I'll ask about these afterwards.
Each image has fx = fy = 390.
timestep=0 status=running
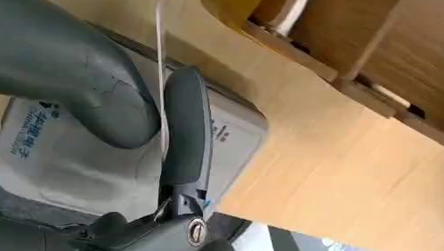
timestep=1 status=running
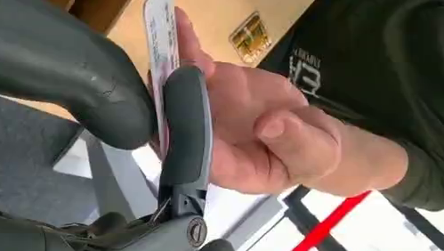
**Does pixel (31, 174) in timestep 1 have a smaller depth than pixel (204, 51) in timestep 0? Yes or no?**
No.

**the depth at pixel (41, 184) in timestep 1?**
1.613 m.

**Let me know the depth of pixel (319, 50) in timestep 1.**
0.890 m.

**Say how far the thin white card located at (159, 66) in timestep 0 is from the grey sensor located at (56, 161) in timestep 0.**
0.066 m.

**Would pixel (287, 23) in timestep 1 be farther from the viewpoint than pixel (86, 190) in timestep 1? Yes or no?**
No.

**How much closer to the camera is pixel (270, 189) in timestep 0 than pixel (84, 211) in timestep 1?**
1.662 m.

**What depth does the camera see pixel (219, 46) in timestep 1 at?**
0.614 m.

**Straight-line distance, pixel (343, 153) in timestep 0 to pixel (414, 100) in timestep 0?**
0.104 m.

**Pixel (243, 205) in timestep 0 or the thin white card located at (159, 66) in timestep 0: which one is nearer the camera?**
The thin white card located at (159, 66) in timestep 0.

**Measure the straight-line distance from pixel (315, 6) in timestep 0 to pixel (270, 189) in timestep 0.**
0.149 m.

